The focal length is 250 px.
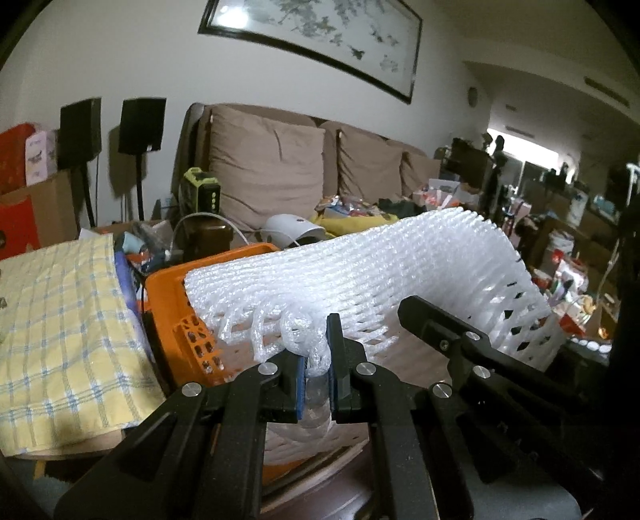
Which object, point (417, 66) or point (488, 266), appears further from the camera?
point (417, 66)

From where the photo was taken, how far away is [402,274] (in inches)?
5.33

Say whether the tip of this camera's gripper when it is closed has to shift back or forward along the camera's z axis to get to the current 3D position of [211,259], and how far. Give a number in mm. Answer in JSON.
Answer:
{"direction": "forward", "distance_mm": 256}

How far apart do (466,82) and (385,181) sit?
7.966 feet

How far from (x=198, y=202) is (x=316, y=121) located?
980 mm

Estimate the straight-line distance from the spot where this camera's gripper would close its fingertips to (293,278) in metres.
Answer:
0.03

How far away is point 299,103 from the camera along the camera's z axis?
1.17 metres

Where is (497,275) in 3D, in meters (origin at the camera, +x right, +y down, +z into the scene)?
(0.099, 0.010, 0.109)

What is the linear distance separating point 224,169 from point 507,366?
0.92 m

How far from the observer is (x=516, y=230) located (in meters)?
1.57

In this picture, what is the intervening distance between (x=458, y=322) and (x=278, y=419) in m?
0.08

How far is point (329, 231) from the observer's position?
0.97m

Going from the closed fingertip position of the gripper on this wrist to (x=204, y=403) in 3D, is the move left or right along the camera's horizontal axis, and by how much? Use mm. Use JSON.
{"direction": "left", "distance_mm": 35}

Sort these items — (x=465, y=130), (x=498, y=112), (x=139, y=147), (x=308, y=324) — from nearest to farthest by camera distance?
(x=308, y=324) < (x=139, y=147) < (x=465, y=130) < (x=498, y=112)

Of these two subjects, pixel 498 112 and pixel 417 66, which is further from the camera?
pixel 498 112

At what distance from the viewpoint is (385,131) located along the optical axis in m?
1.66

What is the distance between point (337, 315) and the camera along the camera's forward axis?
0.383 feet

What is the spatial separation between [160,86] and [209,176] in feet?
2.40

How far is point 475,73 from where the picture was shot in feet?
7.00

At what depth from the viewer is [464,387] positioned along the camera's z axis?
0.209ft

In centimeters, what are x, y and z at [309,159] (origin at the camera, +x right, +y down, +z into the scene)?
(-3.9, -44.3, 105.2)

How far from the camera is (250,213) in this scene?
33.58 inches

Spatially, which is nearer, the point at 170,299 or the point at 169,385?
the point at 169,385

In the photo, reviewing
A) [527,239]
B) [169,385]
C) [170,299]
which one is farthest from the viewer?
[527,239]

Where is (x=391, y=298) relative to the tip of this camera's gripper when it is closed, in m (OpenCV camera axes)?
(0.041, -0.012, 0.001)

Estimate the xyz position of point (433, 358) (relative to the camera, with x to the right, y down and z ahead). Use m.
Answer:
(0.062, 0.053, 0.113)

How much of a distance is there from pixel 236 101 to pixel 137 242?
81.8 cm
